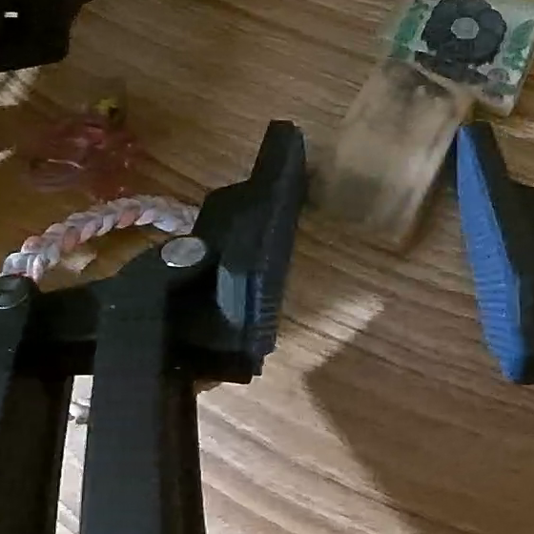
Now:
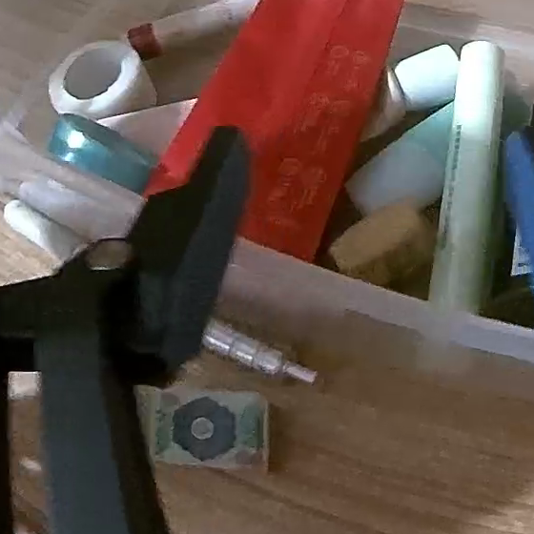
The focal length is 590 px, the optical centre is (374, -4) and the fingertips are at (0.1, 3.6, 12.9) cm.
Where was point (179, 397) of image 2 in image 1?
out of view
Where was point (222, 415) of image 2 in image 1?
[491, 16]
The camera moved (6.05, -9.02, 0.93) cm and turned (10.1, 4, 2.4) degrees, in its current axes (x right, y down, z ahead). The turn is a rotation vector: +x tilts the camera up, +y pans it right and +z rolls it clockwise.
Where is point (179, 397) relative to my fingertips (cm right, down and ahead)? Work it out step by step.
Same point in image 1: out of view, so can't triangulate
Depth: about 13.4 cm
Right of the camera: about -5.6 cm
Down from the camera: about 11.5 cm
Offset = (right, down, depth) - fingertips = (-5.6, 11.5, 13.4) - (0.1, 3.6, 12.9) = (-5.7, 7.9, 0.5) cm
Would the fingertips close on that exact spot? no
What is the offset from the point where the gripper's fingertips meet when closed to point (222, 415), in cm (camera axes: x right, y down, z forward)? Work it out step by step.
Same point in image 1: (491, 16)
Lens distortion: too large to triangulate
Depth: about 13.0 cm
Right of the camera: about -4.2 cm
Down from the camera: about 11.7 cm
Offset = (right, down, depth) - fingertips = (-4.2, 11.7, 13.0) - (0.1, 3.6, 12.9) = (-4.3, 8.1, 0.1) cm
Would the fingertips close on that exact spot? no
